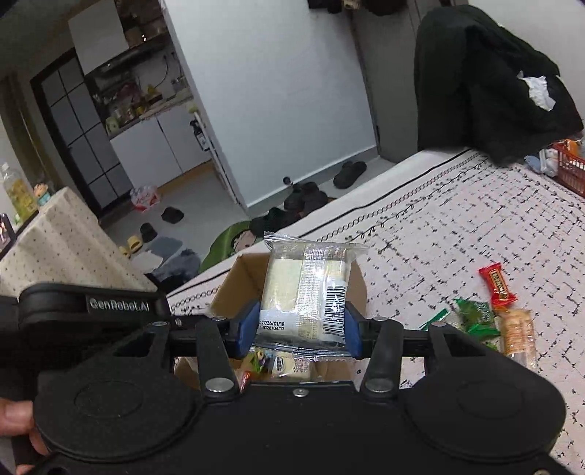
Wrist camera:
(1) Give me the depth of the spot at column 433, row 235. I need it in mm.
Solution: Estimated at 377 mm.
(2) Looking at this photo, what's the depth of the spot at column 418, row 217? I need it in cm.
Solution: The camera is 42 cm from the spot at column 418, row 217.
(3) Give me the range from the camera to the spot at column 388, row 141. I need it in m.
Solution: Looks like 1.46 m.
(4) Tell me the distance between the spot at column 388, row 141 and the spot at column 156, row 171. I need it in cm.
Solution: About 190 cm, straight-line.
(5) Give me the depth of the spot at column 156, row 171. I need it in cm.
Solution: The depth is 211 cm.
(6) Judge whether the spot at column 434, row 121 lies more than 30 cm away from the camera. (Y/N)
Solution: Y
